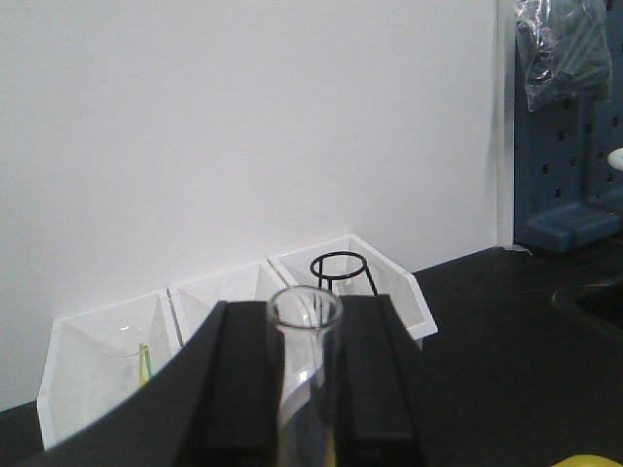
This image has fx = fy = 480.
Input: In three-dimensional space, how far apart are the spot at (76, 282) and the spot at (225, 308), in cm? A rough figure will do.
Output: ~66 centimeters.
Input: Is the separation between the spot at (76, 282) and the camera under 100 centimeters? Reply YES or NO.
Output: YES.
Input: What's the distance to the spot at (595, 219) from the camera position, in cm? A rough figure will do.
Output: ~92 centimeters.
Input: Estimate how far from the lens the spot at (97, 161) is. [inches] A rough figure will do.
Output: ~26 inches.
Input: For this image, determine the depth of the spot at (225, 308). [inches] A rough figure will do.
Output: ~4 inches.
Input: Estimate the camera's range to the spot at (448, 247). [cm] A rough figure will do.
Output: ~94 centimeters.
